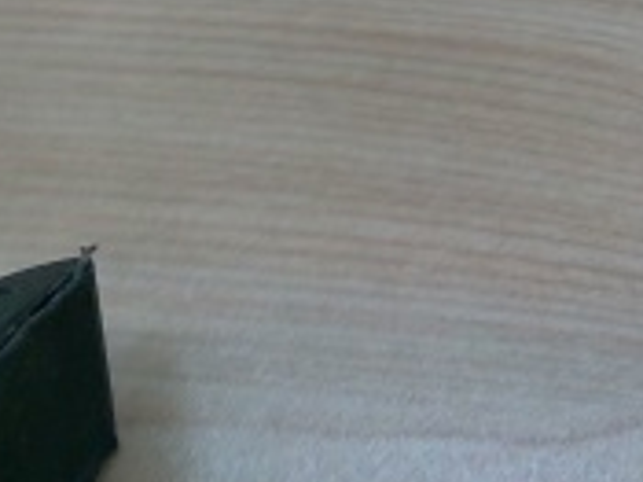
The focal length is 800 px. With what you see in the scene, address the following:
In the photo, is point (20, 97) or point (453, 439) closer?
point (453, 439)

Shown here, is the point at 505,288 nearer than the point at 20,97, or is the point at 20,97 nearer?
the point at 505,288

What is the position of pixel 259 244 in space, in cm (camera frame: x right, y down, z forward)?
(-0.8, 0.0, 10.8)

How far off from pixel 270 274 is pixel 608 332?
4.4 centimetres

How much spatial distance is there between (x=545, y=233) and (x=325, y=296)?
30 mm

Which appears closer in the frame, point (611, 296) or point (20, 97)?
point (611, 296)

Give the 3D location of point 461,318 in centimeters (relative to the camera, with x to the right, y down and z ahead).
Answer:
(1.8, 1.0, 10.0)

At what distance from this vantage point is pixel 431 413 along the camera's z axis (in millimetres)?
95

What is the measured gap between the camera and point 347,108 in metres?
0.116

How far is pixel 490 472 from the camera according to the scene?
0.091 metres

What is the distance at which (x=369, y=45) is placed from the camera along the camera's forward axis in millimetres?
121

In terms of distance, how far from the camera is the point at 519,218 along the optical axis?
10.5cm

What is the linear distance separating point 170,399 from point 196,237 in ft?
0.072

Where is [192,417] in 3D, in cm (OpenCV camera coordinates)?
(-1.5, 2.1, 9.9)

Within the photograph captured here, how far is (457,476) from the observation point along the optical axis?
91 millimetres

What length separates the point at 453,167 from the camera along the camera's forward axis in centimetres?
11.0

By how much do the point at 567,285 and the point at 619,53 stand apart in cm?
3.9

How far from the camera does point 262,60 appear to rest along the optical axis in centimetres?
12.2

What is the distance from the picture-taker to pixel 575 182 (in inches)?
4.18

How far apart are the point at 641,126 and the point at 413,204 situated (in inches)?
1.37

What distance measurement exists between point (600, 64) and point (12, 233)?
0.086 meters
